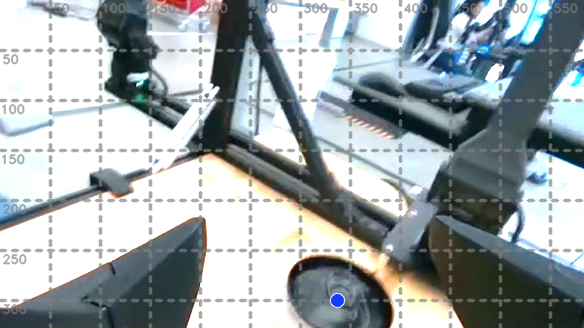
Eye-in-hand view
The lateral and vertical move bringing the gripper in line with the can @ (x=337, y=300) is 12 mm to the right and 65 mm down.
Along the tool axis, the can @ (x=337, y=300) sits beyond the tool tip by 45 mm.
